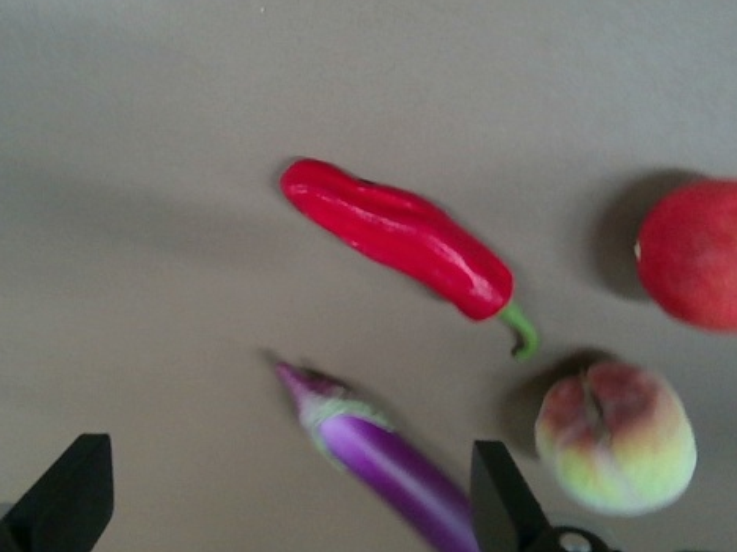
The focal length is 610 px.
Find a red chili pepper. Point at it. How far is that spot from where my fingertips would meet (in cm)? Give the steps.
Where the fingertips would meet: pixel (292, 474), depth ≈ 16.4 cm
Red chili pepper: pixel (386, 222), depth ≈ 30.9 cm
Ahead = object depth - fingertip depth = 30.9 - 16.4 = 14.5 cm
Right of the fingertips ≈ 3.8 cm
Down from the fingertips ≈ -7.3 cm
Straight-line distance = √(ahead² + right² + down²) = √(14.5² + 3.8² + (-7.3)²) = 16.7 cm
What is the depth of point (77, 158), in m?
0.340
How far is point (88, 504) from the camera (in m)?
0.137
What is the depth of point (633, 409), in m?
0.308
